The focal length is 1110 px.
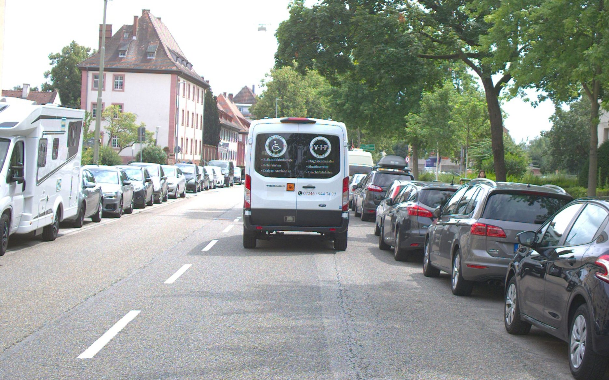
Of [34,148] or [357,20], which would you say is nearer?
[34,148]

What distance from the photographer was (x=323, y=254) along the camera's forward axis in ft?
66.6

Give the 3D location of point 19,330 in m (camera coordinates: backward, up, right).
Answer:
(-10.59, -1.33, -2.71)

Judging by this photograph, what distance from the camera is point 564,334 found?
1077 cm

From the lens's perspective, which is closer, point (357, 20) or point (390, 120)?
point (357, 20)

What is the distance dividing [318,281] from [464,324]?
3.81m

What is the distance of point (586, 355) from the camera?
878cm

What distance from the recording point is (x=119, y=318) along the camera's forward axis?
11.4 meters

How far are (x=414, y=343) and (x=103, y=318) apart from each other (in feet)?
10.9

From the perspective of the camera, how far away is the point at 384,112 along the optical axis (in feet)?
221

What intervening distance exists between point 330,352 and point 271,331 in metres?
1.24

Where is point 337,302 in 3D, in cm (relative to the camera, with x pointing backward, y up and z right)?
(-1299, -130, 38)

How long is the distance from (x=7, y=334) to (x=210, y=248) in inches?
426

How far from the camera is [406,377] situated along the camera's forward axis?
27.3 feet

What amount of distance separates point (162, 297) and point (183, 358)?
14.4 feet

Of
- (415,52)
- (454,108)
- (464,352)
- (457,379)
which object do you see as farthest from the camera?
(454,108)

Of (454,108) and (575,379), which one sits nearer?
(575,379)

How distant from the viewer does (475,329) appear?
1154 centimetres

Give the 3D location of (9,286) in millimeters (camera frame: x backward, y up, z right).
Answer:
(-14385, -1245, -3808)

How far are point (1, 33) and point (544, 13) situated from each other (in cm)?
3097

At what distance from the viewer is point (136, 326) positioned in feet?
35.7

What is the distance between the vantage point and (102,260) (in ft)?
61.0

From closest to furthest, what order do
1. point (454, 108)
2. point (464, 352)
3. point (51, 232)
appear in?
point (464, 352)
point (51, 232)
point (454, 108)
